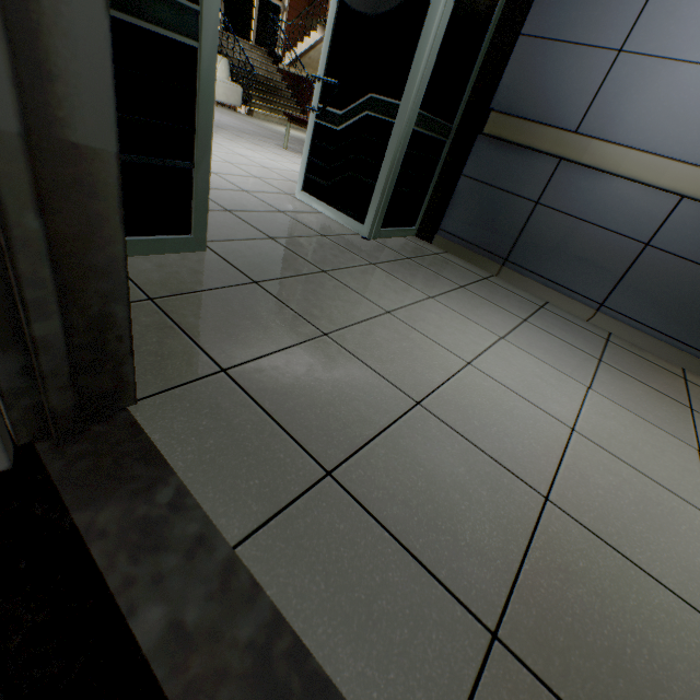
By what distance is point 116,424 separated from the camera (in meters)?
0.90

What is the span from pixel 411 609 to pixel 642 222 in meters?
2.96

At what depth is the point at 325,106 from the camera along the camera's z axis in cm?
279

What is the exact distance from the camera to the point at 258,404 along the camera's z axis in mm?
1091

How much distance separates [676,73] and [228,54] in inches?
447

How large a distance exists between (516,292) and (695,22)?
1810mm

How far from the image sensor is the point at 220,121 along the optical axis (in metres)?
6.76

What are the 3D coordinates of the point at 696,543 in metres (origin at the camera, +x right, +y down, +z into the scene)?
(1.12, 0.62, 1.13)

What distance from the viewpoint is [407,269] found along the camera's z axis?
259cm

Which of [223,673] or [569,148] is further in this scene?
[569,148]

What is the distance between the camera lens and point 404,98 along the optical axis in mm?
2422

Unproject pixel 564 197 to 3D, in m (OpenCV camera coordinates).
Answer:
(1.66, -1.17, 2.70)

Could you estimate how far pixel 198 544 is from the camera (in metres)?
0.73

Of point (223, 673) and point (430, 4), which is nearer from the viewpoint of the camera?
point (223, 673)

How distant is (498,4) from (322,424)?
337 cm

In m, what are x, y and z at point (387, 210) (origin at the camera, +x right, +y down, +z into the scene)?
(0.32, -1.19, 2.99)

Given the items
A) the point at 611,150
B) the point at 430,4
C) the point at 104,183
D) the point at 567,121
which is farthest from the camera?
the point at 567,121

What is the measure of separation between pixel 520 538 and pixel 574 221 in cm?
263

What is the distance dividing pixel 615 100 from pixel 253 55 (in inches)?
500

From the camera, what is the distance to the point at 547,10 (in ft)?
8.09

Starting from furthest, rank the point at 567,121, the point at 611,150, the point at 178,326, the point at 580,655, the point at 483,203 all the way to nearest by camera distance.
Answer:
the point at 483,203 → the point at 567,121 → the point at 611,150 → the point at 178,326 → the point at 580,655

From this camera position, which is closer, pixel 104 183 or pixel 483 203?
pixel 104 183

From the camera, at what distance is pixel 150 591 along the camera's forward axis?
0.64m
